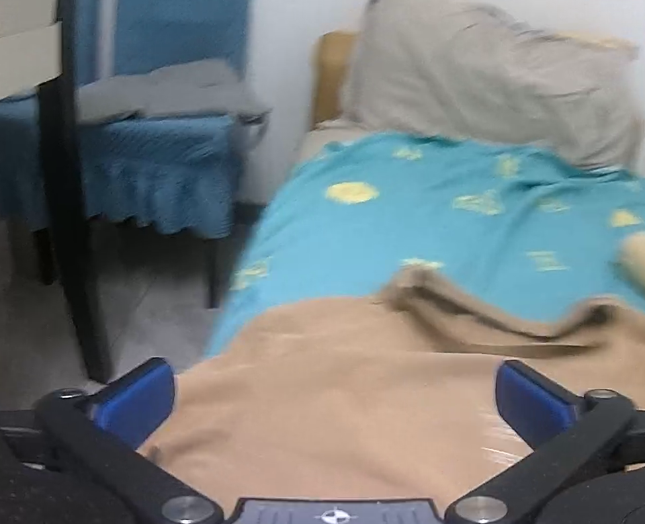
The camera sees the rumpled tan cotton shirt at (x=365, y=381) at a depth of 15 in.
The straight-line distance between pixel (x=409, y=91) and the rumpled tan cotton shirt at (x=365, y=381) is 30 in.
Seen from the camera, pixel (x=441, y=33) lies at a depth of 37 in.
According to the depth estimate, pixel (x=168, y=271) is 47 in from the camera.
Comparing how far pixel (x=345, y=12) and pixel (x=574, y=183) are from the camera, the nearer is pixel (x=574, y=183).
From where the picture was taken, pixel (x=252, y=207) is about 55 in away.
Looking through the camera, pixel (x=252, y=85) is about 49 in away.
